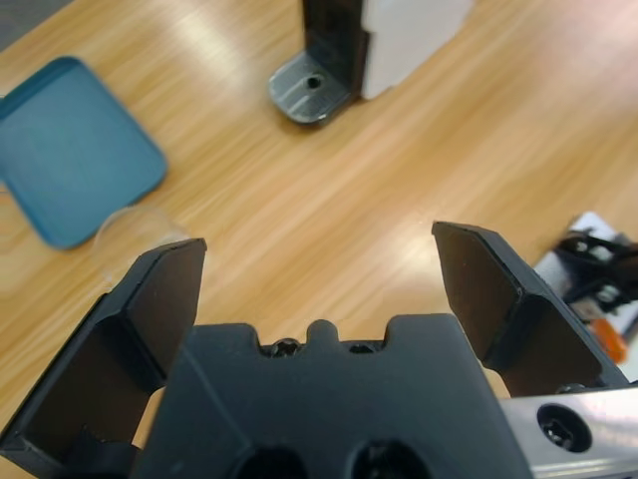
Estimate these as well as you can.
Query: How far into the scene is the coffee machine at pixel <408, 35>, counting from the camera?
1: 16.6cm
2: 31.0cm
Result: 2
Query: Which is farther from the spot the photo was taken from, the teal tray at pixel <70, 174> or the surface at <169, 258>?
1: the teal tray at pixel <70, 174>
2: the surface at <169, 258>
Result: 1
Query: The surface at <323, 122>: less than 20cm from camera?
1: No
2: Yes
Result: 1
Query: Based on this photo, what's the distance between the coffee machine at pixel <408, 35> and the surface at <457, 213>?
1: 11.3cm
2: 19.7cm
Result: 2
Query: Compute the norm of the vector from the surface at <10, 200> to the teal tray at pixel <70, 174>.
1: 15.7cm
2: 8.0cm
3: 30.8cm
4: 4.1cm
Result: 2
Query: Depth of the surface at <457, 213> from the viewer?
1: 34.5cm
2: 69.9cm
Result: 1
